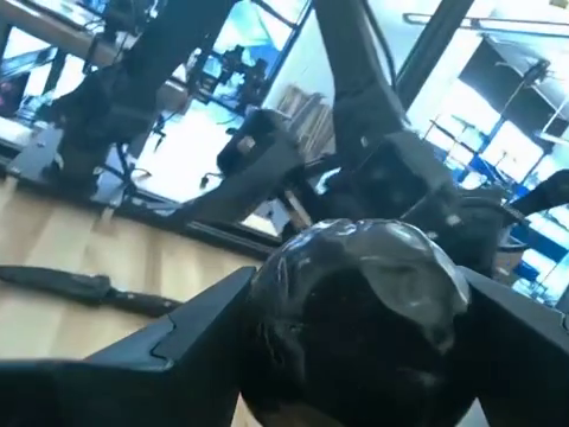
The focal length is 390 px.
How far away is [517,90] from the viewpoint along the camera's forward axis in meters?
4.51

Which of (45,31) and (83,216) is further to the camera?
(45,31)

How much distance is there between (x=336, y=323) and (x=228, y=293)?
0.081 feet

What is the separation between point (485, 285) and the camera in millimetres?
87

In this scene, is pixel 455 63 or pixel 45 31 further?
pixel 455 63

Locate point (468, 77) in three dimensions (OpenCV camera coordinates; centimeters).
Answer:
(230.4, -170.1, 460.0)

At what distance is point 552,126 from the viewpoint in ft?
15.12

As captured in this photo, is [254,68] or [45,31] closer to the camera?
[45,31]

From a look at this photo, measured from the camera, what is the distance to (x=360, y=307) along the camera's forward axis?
7.9 cm

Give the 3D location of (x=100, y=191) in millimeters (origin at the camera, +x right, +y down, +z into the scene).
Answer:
(-244, -29, 538)

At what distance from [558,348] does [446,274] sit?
0.03m

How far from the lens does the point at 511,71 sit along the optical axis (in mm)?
4532

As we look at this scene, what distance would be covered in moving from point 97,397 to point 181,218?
1.842 feet

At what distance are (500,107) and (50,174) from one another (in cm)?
531.5

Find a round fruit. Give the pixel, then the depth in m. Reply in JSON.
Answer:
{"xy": [355, 314], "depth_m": 0.079}

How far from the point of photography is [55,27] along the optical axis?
1632mm

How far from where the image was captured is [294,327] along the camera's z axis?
8.2 cm

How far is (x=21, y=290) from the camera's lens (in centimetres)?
36.6
